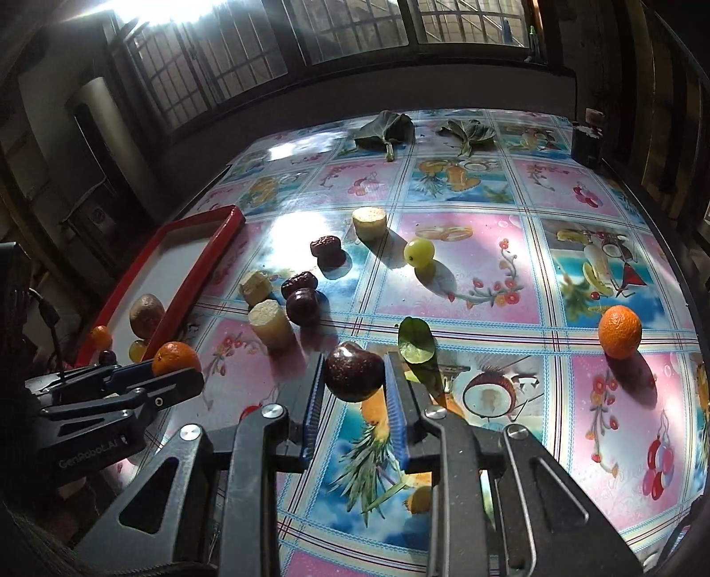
nearest to cam (the green grape at (420, 251)|the mandarin at (176, 355)) - the mandarin
the green leaf at (417, 347) width across - 0.024 m
3D distance between the green grape at (420, 251) and the mandarin at (176, 355) - 0.193 m
the green grape at (420, 251) - width - 0.025 m
camera-to-green leaf at (417, 347) distance - 0.173 m
